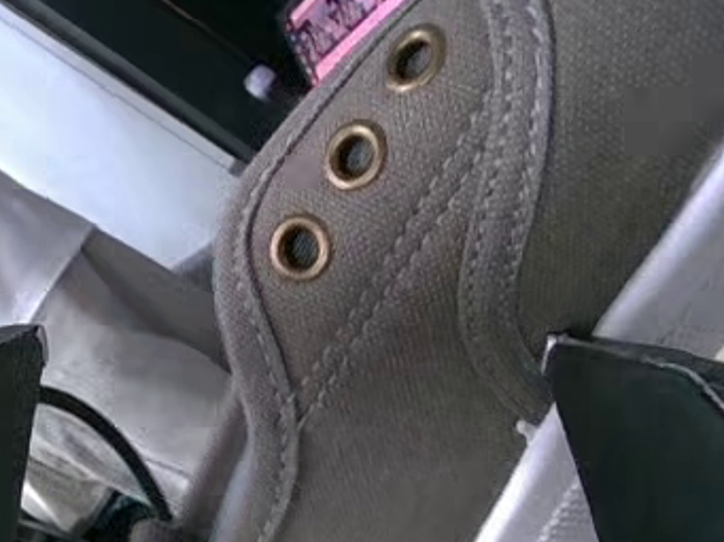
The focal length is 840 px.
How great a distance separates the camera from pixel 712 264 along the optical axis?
0.106 meters

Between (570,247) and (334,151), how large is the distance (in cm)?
3.1

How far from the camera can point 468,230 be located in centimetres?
10.3

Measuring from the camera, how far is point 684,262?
4.13 inches

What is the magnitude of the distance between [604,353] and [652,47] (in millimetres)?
35

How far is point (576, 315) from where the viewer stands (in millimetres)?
107

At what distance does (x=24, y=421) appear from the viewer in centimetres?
9.3

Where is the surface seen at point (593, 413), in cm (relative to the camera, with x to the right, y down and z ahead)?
(2.4, 1.5, 9.3)

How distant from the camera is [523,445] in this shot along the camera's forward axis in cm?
11.5

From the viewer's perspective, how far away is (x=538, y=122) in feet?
0.326

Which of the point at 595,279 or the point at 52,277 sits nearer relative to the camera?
the point at 595,279

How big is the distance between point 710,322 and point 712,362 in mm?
30

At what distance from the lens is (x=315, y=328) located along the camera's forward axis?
109 mm

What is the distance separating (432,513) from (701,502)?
0.046 metres

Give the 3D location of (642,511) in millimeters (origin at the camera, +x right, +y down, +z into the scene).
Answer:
(27, 24, 86)

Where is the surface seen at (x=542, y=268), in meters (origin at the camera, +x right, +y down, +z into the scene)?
(0.021, 0.000, 0.105)

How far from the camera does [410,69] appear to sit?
0.109m

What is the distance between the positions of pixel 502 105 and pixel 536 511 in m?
0.051

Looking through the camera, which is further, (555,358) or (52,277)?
(52,277)

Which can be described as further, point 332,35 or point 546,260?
point 332,35

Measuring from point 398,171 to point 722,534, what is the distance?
0.174 ft
